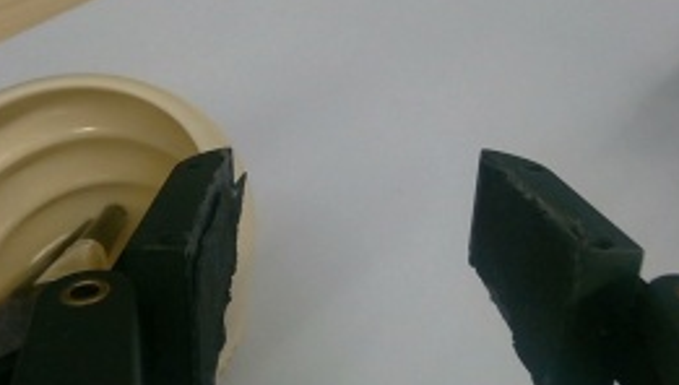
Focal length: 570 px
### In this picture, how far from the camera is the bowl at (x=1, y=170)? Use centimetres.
About 18.2 centimetres from the camera.

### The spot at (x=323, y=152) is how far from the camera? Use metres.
The spot at (x=323, y=152) sits about 0.292 metres away.

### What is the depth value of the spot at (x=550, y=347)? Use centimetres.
8.1 centimetres from the camera.

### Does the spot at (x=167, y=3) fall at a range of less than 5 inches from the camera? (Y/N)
N.

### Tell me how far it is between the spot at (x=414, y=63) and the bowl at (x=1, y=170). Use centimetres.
Looks like 23.0 centimetres.

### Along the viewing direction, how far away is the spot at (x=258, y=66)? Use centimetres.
Around 31.2 centimetres.

